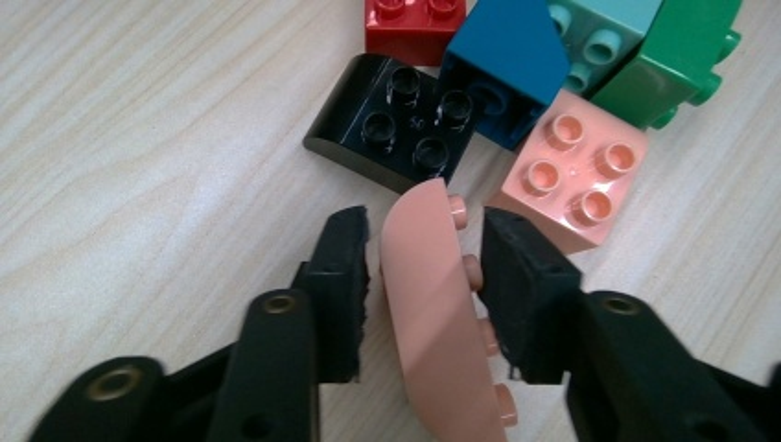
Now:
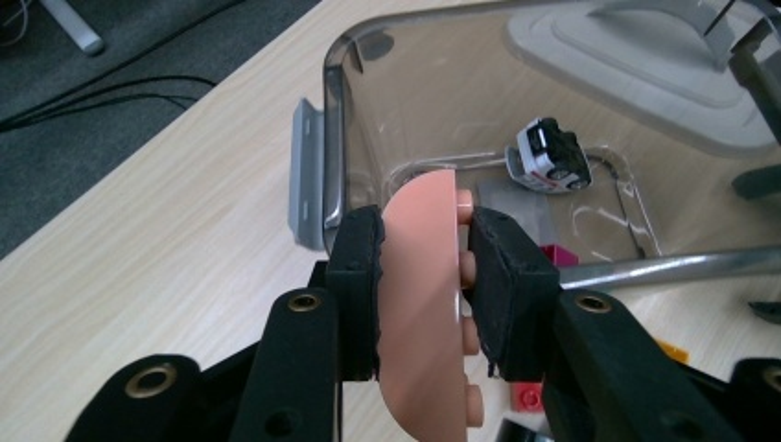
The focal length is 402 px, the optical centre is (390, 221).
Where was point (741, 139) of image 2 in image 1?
out of view
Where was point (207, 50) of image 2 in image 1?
out of view
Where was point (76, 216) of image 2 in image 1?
out of view
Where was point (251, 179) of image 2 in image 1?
out of view
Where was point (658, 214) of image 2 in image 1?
out of view
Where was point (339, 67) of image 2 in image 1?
out of view
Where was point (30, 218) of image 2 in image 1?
out of view
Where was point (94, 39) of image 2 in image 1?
out of view
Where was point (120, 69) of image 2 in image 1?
out of view
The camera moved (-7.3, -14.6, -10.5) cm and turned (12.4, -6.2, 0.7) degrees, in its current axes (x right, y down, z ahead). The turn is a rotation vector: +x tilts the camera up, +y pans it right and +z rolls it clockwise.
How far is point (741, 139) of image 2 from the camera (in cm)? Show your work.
Same point in image 1: out of view, so can't triangulate
Estimated depth ≈ 31.1 cm
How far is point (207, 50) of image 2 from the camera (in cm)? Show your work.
Same point in image 1: out of view, so can't triangulate
Estimated depth ≈ 133.7 cm
